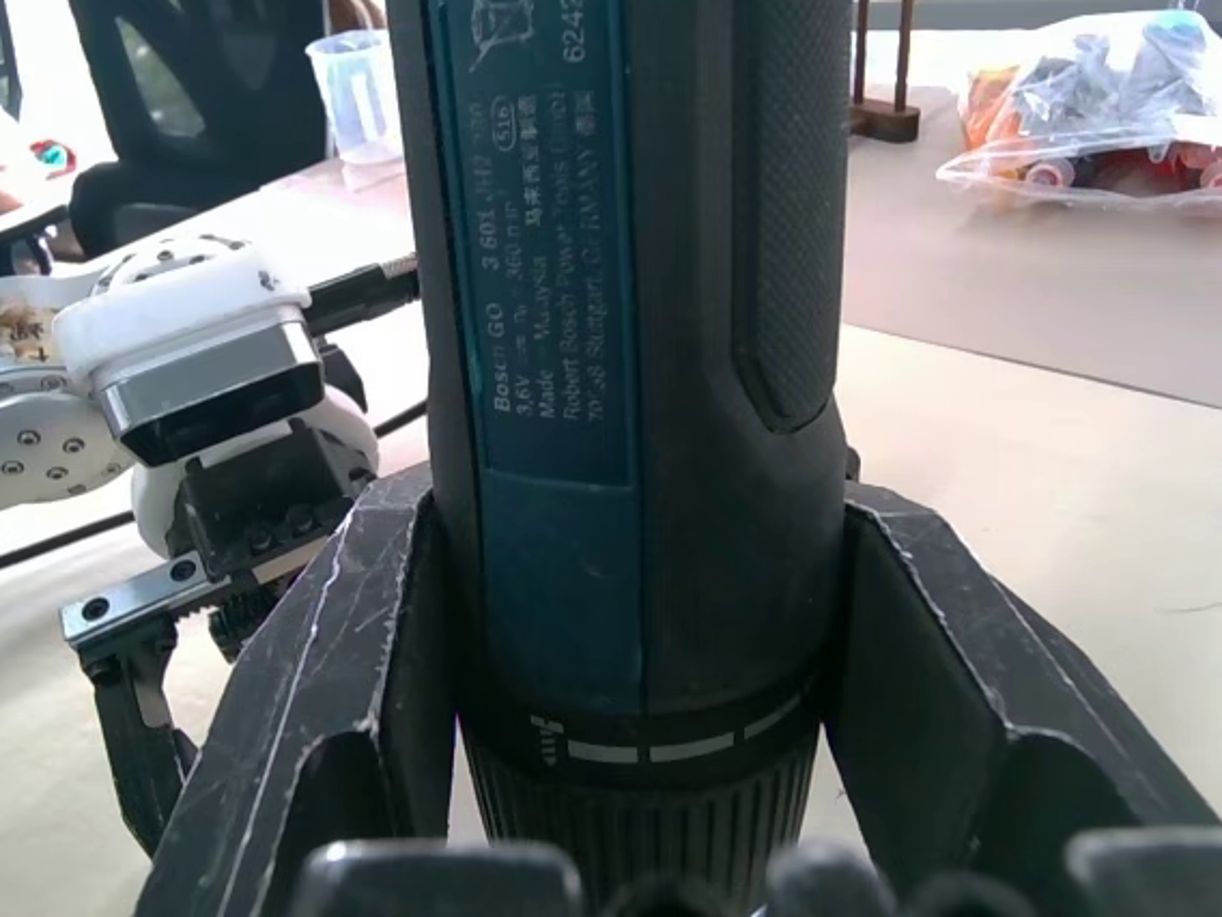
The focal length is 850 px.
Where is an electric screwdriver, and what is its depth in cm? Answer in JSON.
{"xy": [622, 54], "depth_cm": 5.7}
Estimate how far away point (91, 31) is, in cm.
120.4
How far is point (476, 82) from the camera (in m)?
0.060
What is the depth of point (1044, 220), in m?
0.488
